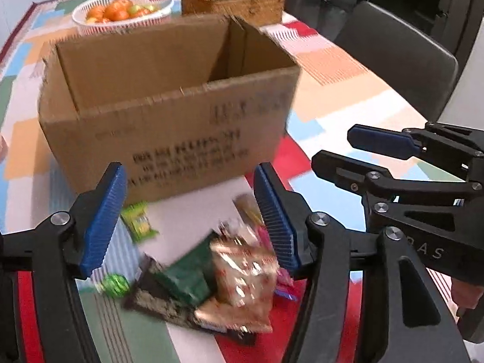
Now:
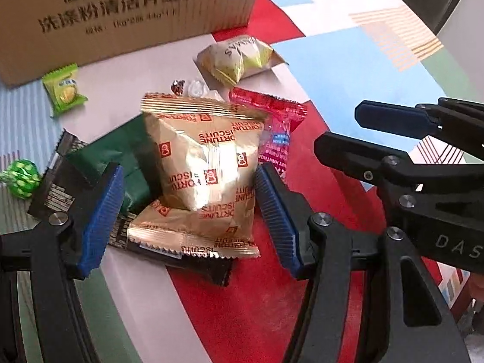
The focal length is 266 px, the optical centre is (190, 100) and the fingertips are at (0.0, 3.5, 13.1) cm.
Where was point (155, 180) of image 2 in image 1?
[214, 287]
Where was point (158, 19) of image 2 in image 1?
[207, 174]
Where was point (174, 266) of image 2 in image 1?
[220, 337]
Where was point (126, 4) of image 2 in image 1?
[186, 170]
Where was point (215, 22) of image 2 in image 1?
[247, 170]
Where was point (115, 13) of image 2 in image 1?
[178, 175]
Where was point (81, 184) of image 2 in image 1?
[162, 290]
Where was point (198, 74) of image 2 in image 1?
[236, 212]
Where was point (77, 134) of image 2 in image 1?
[154, 256]
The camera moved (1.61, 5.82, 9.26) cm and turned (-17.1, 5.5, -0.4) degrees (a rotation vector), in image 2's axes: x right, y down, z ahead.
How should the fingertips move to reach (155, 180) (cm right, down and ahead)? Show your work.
Match in image 1: (214, 287)
Lens distortion: too large to triangulate
Depth by eye ≈ 13.9 cm
Right of the camera ≈ -1.9 cm
Down from the camera ≈ 4.4 cm
Offset = (right, down, depth) − fingertips = (-1.9, 4.4, 13.9) − (0.0, 3.5, 13.1) = (-1.9, 0.9, 0.8) cm
If I closed now, would that point be between the fingertips? maybe
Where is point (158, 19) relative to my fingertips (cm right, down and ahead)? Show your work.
Match in image 1: (207, 174)
Lens distortion: too large to triangulate
Depth by eye ≈ 20.1 cm
Right of the camera ≈ -2.5 cm
Down from the camera ≈ -6.4 cm
Offset = (right, down, depth) − fingertips = (-2.5, -6.4, 20.1) − (0.0, 3.5, 13.1) = (-2.5, -9.9, 7.0) cm
If I closed now, would that point be between the fingertips? no
